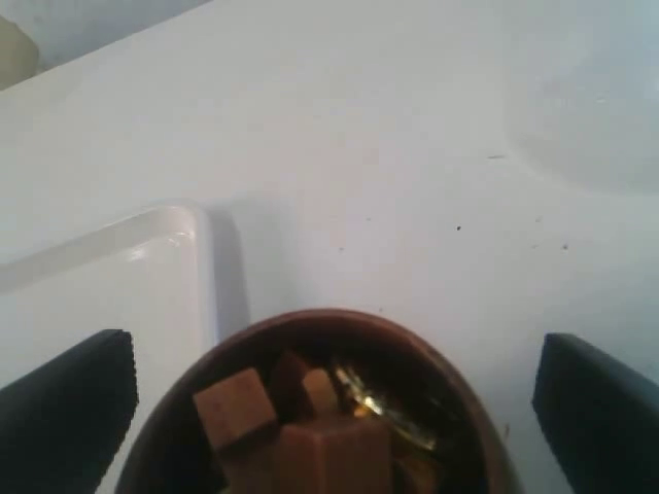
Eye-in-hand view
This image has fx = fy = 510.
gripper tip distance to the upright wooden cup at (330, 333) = 17 millimeters
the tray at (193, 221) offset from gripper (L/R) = Left 67 millimeters
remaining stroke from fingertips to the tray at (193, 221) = 130 millimeters
